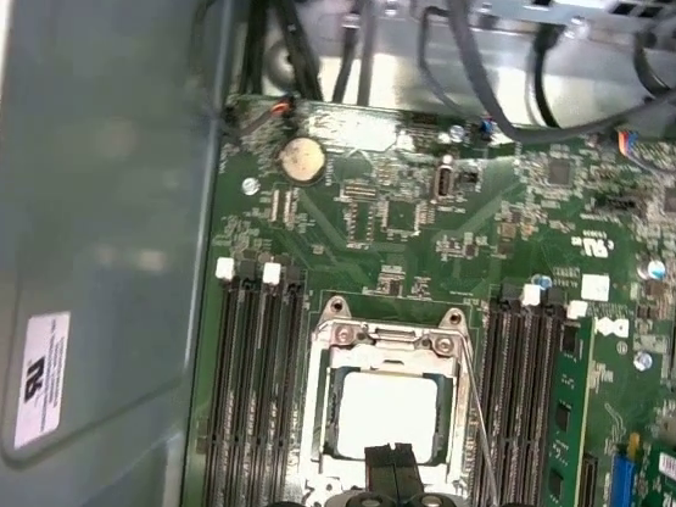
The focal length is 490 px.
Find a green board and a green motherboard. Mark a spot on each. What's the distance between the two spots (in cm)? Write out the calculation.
Green board: at (566, 212), depth: about 23.1 cm
Green motherboard: at (531, 265), depth: about 23.0 cm
Gap in the image plane: about 3.1 cm
Depth gap = 23.1 - 23.0 = 0.1 cm
Straight-line distance = sqrt(gap in the image plane^2 + depth gap^2) = sqrt(3.1^2 + 0.1^2) = 3.1 cm
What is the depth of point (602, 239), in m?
0.231
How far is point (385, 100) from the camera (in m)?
0.244
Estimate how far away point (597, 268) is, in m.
0.231
